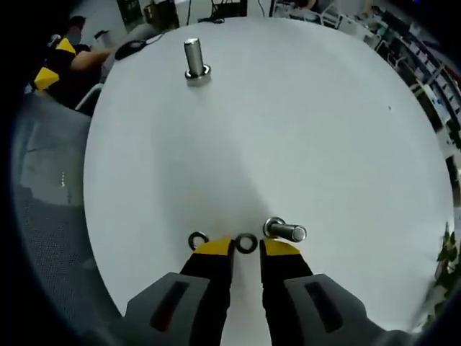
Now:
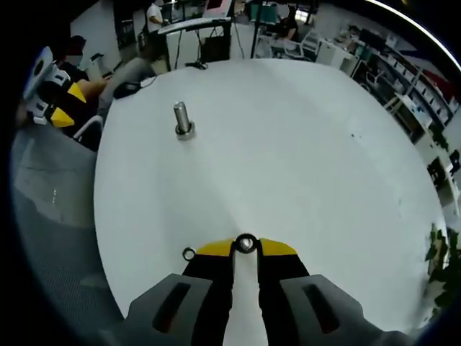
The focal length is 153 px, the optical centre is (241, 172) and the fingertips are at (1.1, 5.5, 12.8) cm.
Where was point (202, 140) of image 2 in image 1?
[218, 87]
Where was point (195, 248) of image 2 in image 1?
[205, 234]
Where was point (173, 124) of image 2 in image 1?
[184, 70]
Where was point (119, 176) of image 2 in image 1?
[113, 137]
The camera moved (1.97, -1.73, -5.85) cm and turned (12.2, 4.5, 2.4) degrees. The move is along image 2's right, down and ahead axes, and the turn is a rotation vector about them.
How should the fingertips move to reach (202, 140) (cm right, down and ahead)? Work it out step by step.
In image 1: (218, 87)
Lens distortion: too large to triangulate
Estimated depth ≈ 25.3 cm
Right of the camera ≈ -6.6 cm
Down from the camera ≈ -5.3 cm
From the fingertips = (right, down, depth) − fingertips = (-6.6, -5.3, 25.3) − (1.1, 5.5, 12.8) = (-7.7, -10.8, 12.5) cm
Is that point where the fingertips would close? no
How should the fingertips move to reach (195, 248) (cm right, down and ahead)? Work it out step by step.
In image 1: (205, 234)
Lens distortion: too large to triangulate
Estimated depth ≈ 16.8 cm
Right of the camera ≈ -5.7 cm
Down from the camera ≈ 9.6 cm
From the fingertips = (right, down, depth) − fingertips = (-5.7, 9.6, 16.8) − (1.1, 5.5, 12.8) = (-6.8, 4.1, 4.0) cm
Is that point where the fingertips would close? no
